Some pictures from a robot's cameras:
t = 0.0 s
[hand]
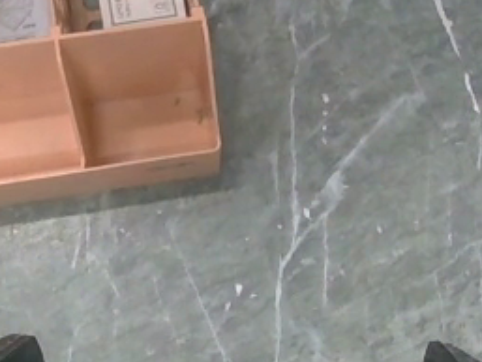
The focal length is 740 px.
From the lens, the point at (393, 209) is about 48.7 cm away.
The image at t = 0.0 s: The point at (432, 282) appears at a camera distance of 47.2 cm.
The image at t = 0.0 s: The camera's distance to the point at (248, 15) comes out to 52.8 cm.
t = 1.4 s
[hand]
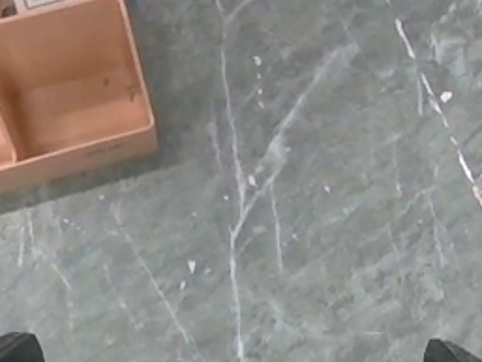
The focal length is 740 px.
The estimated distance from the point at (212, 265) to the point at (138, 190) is 6.8 cm.
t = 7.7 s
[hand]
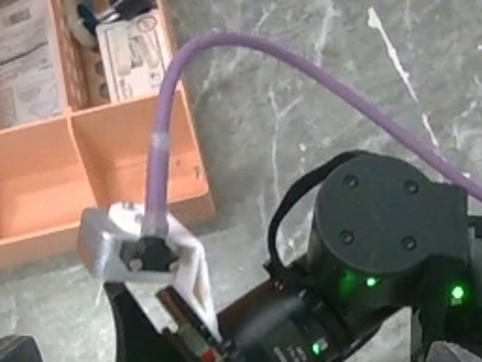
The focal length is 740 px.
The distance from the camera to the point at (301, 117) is 61.1 cm.
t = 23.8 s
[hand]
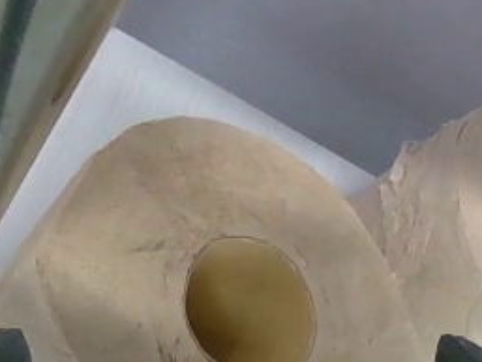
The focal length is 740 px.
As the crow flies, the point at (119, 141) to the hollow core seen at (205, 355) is 5.9 cm.
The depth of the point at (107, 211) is 18.0 cm.
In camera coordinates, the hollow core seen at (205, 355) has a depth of 17.6 cm.
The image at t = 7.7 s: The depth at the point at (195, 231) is 57.6 cm.
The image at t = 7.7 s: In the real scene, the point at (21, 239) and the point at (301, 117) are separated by 24.1 cm, point to point.
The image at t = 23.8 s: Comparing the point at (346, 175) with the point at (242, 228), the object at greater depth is the point at (346, 175).
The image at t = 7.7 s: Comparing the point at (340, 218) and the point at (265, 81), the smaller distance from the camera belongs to the point at (340, 218).
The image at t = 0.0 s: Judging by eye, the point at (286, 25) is 52.7 cm from the camera.
